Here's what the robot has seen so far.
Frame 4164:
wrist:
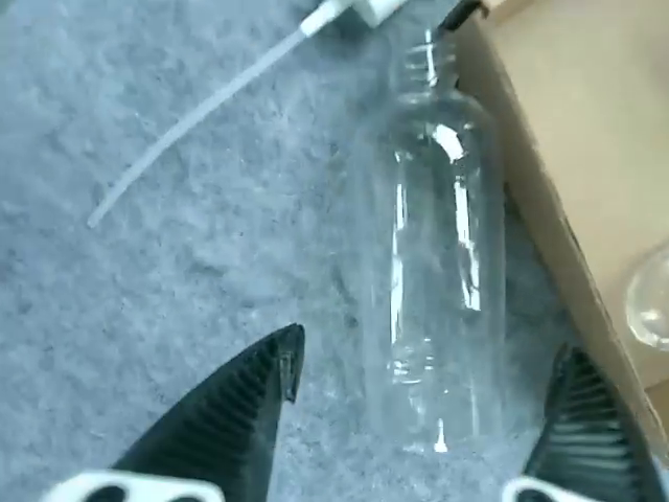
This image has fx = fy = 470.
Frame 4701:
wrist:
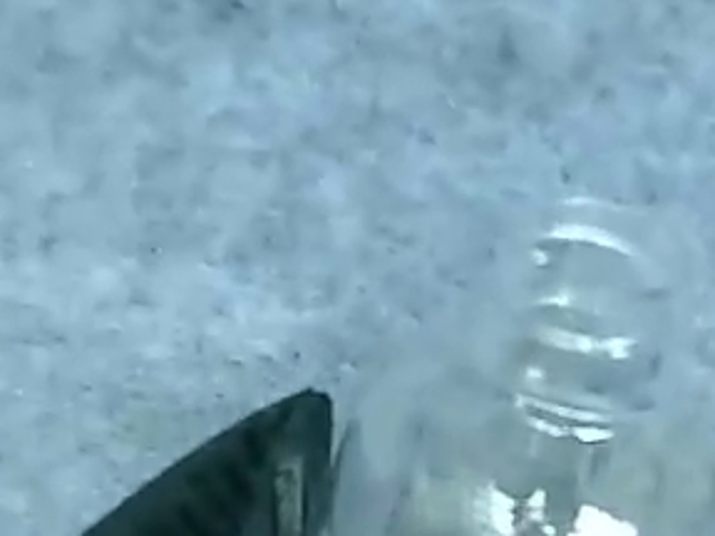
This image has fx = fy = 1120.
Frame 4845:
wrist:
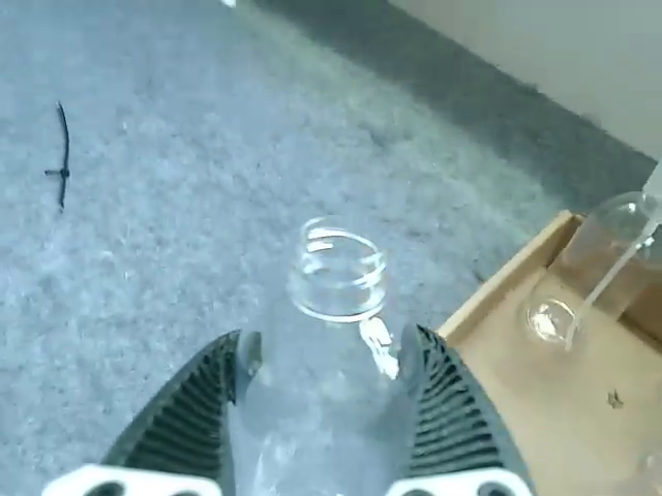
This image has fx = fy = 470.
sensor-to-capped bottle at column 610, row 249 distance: 217 mm.
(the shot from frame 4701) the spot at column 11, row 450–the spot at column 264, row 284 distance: 44 mm.
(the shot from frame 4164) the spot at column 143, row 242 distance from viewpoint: 155 mm.
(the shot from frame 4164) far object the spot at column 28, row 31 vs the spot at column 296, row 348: The spot at column 28, row 31.
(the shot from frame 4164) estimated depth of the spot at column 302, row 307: 161 mm.
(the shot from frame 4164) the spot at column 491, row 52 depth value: 110 mm.
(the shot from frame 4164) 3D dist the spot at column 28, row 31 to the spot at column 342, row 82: 96 mm.
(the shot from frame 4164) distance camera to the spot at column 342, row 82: 147 mm.
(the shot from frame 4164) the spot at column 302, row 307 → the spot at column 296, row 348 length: 48 mm.
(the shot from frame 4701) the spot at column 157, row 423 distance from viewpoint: 143 mm.
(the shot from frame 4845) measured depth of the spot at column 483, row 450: 82 mm.
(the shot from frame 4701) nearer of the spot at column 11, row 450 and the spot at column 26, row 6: The spot at column 26, row 6.
